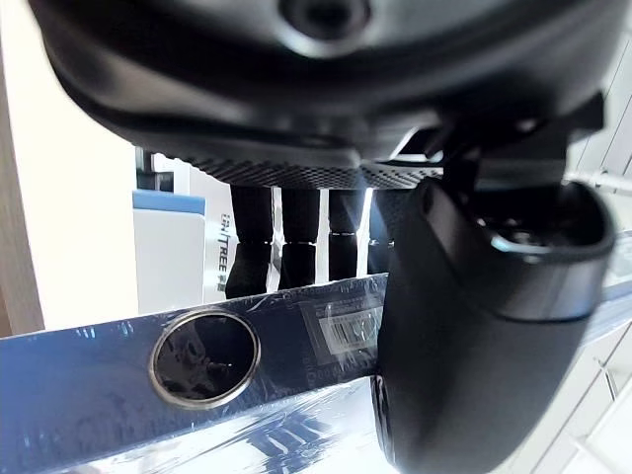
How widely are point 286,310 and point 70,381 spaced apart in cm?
5.8

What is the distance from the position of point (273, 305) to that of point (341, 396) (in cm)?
3.1

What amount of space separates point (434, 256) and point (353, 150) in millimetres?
25

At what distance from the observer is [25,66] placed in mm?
143

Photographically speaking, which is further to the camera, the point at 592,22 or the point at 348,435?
the point at 348,435

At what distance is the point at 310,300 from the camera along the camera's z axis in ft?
0.28

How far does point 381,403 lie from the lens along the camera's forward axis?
77mm

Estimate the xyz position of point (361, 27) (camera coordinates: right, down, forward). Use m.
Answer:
(0.004, -0.029, 0.037)

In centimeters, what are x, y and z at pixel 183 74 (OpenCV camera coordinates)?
(-2.1, -2.6, 4.3)

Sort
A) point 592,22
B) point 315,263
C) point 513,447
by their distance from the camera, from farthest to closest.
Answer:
point 315,263 → point 513,447 → point 592,22

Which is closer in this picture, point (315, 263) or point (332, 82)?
point (332, 82)

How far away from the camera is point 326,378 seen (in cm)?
7.4

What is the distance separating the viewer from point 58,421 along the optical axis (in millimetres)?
72

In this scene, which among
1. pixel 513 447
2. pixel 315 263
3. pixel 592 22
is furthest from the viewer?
pixel 315 263

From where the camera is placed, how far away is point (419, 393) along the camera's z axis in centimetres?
5.9

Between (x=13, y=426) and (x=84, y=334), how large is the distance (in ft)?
0.08

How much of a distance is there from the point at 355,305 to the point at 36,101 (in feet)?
0.67

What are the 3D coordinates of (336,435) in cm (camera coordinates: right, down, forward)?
(0.3, 5.8, 9.4)

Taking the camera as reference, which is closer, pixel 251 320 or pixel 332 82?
pixel 332 82

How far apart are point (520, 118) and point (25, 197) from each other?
234mm

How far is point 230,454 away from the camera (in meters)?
0.08

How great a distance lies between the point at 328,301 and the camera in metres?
0.09

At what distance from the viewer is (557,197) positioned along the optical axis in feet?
0.16
